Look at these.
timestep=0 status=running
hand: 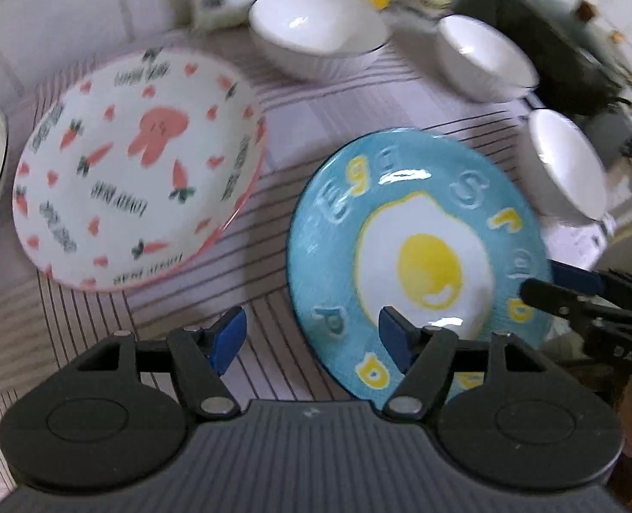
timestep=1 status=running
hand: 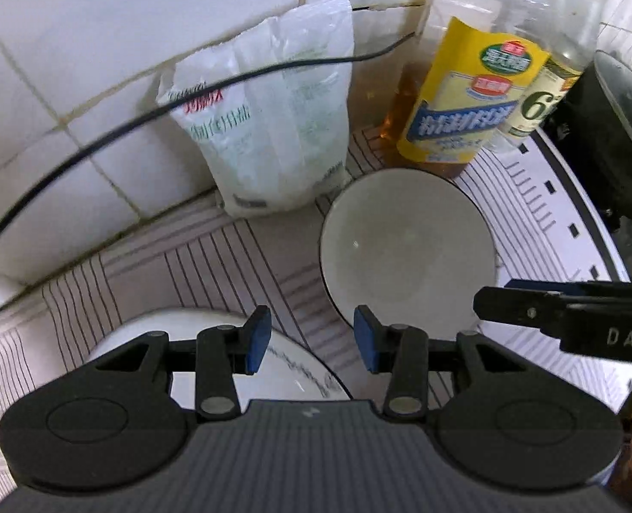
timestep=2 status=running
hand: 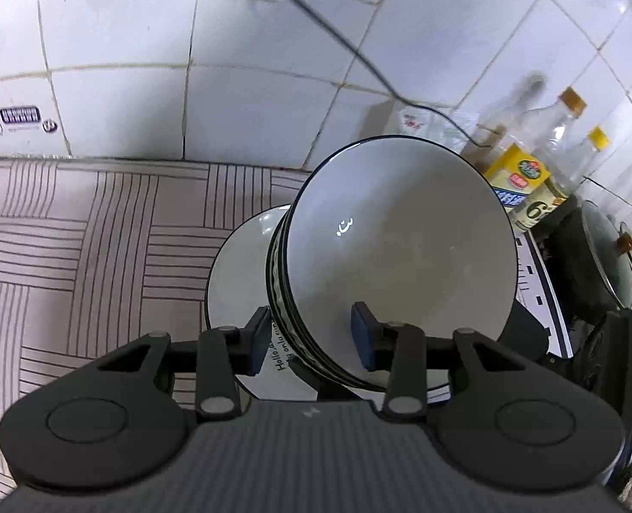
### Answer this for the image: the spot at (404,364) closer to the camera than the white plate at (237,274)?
yes

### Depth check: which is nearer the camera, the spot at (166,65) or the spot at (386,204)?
the spot at (386,204)

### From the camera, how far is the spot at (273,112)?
32.0 cm

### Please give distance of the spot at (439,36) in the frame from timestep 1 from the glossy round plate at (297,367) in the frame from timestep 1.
24.4 cm

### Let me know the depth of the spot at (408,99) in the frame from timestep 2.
32.4 cm

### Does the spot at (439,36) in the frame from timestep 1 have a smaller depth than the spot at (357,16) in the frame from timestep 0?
yes

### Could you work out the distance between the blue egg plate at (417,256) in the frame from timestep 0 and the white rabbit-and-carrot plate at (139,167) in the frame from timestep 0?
22.0 cm

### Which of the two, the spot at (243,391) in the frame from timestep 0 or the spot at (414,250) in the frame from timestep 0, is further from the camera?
the spot at (414,250) in the frame from timestep 0

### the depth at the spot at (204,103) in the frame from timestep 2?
29.1 cm

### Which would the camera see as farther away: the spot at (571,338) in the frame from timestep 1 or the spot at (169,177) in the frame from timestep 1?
the spot at (169,177) in the frame from timestep 1

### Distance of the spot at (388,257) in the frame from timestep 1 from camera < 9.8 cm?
no

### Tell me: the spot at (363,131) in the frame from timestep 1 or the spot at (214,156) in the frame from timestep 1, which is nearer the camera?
the spot at (214,156) in the frame from timestep 1

